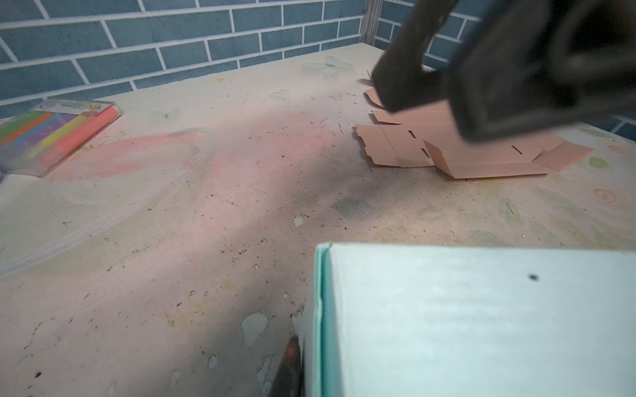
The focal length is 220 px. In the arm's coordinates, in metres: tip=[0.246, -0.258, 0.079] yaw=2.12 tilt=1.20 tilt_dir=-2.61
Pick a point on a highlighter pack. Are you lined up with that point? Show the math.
Highlighter pack: at (49, 130)
Where the gripper would land if it went straight down: (307, 346)
Gap right in the image ≈ -0.324 m
Gap up in the image ≈ 0.245 m
Image right, in the arm's axes = (cos(yaw), sin(yaw)) = (cos(2.12), sin(2.12)) = (-0.522, 0.853)
Image up, in the arm's axes = (-sin(yaw), cos(yaw)) = (-0.853, -0.522)
Move = gap right * image right + gap up * image up = -0.324 * (-0.522, 0.853) + 0.245 * (-0.853, -0.522) = (-0.040, -0.404) m
Goal = tip + move = (0.246, -0.258) + (-0.040, -0.404) = (0.206, -0.662) m
Distance to move = sqrt((-0.040)^2 + (-0.404)^2) = 0.406 m
Lined up (within 0.02 m)? 0.406 >= 0.02, so no
